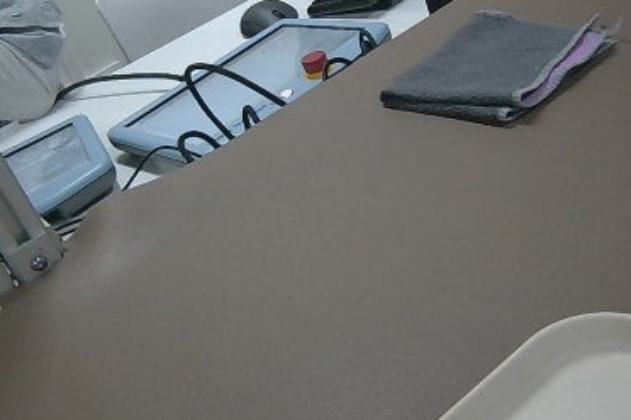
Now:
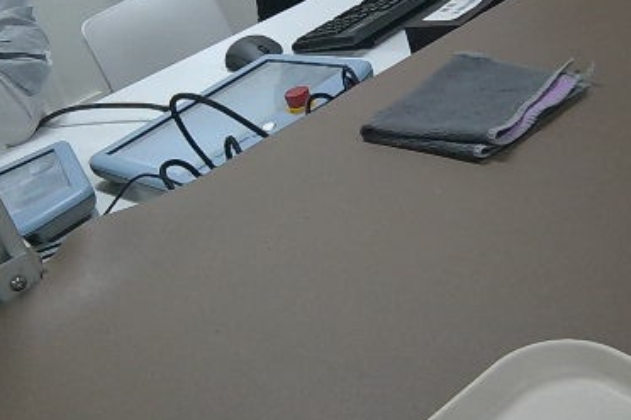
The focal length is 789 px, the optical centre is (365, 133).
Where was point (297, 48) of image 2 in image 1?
[312, 11]
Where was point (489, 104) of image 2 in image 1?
[513, 64]
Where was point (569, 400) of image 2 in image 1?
[607, 376]
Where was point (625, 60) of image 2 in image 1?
out of view
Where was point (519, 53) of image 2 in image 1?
[542, 10]
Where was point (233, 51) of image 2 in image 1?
[247, 17]
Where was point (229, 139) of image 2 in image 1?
[247, 109]
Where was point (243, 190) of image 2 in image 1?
[262, 162]
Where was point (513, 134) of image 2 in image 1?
[538, 96]
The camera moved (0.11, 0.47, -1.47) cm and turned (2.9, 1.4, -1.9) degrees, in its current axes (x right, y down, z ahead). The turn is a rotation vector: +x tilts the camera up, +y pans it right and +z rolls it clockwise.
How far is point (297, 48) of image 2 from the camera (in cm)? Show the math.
Match in image 1: (312, 11)
Lens distortion: small
Corrected for the turn = (312, 11) rotated by (-2.9, -1.4, 1.9) degrees = (296, 49)
Parallax in x = 296 - 297 = -1 px, too small to triangulate
Estimated depth ≈ 116.6 cm
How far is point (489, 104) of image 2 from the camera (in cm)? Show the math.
Match in image 1: (513, 64)
Lens distortion: small
Corrected for the turn = (513, 64) rotated by (-2.9, -1.4, 1.9) degrees = (494, 109)
Parallax in x = 494 - 489 = 5 px, too small to triangulate
Estimated depth ≈ 55.0 cm
